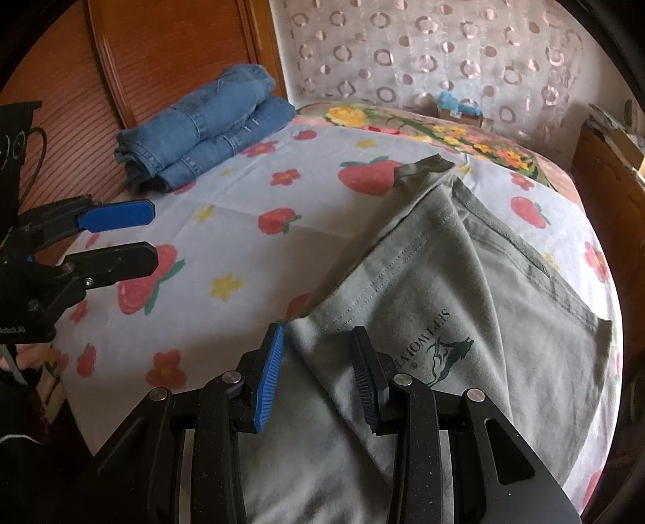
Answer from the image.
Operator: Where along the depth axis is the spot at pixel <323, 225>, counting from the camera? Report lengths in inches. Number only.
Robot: 7.7
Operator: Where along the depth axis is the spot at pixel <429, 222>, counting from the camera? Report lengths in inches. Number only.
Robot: 4.8
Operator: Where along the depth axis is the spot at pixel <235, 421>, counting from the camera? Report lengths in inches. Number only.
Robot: 2.4
